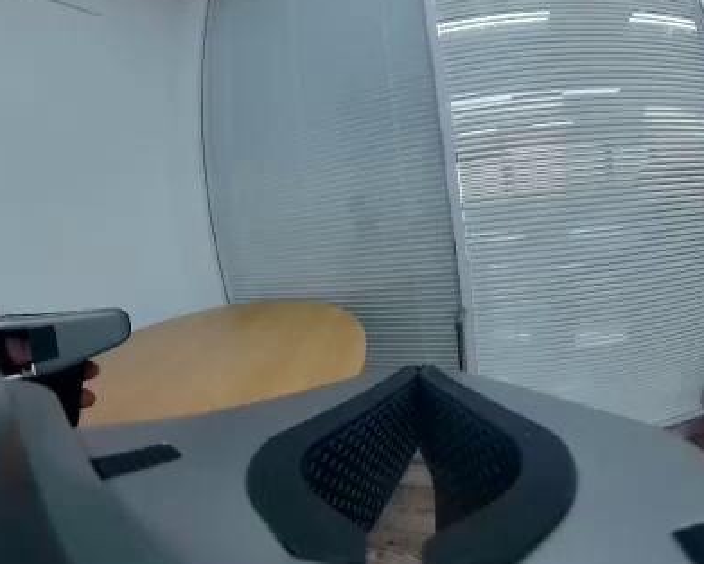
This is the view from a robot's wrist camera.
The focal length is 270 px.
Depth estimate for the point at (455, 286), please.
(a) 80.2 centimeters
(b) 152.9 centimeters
a
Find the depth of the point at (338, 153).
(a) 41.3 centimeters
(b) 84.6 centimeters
b
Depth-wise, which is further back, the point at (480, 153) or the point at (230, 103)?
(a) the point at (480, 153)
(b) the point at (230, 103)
b
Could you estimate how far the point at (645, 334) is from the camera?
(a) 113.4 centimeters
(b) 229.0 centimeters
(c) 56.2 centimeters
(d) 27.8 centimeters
c
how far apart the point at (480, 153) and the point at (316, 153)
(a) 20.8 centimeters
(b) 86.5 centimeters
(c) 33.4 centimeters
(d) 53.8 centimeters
d
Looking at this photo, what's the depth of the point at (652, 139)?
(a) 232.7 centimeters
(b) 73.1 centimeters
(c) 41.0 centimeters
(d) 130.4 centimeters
c
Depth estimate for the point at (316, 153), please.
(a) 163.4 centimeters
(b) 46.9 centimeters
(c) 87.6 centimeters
c
